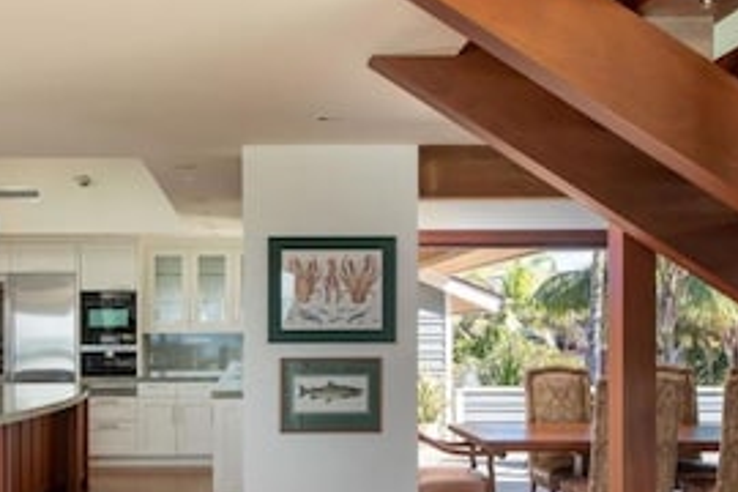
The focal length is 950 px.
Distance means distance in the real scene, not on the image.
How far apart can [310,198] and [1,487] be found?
7.61 feet

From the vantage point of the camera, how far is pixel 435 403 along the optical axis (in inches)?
350

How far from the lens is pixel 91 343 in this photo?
9.01m

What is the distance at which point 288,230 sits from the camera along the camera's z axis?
477 centimetres

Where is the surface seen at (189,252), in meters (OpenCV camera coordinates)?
(-1.81, 0.07, 9.45)

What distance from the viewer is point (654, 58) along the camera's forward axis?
258cm

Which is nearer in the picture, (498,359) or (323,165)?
(323,165)

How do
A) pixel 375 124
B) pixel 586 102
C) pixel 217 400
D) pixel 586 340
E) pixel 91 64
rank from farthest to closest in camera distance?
pixel 586 340, pixel 217 400, pixel 375 124, pixel 91 64, pixel 586 102

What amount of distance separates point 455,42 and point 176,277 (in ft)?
21.9

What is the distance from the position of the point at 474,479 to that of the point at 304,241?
190cm

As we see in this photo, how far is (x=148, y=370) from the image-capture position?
30.4 ft

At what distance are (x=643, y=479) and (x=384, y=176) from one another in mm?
1987

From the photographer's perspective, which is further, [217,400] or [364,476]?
[217,400]

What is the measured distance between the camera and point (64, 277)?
9.00m

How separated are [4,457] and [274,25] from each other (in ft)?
10.7

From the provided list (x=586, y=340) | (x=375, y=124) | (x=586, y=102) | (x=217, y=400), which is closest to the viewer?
(x=586, y=102)

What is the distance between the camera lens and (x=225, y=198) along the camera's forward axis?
6.73 m

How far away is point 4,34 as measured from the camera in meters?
2.90

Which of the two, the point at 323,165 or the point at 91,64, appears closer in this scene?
the point at 91,64

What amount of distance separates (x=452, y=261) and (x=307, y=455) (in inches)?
191

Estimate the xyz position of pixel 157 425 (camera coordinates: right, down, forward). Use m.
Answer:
(-2.04, 1.72, 8.90)

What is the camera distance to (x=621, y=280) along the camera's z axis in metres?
3.65

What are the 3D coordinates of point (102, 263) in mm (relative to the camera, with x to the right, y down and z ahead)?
(-2615, 170, 9113)
